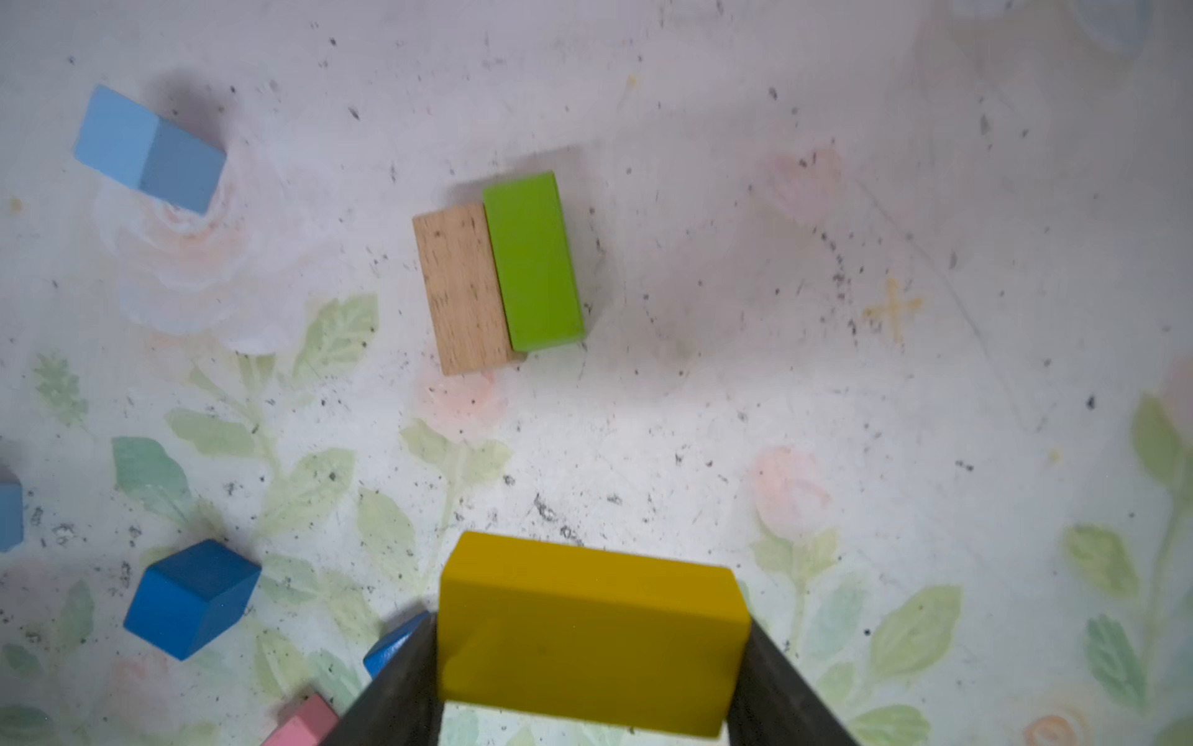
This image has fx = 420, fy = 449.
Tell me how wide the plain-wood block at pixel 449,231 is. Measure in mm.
29 millimetres
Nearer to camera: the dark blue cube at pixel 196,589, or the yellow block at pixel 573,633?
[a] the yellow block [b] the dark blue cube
a
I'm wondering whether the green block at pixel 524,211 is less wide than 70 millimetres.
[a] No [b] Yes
b
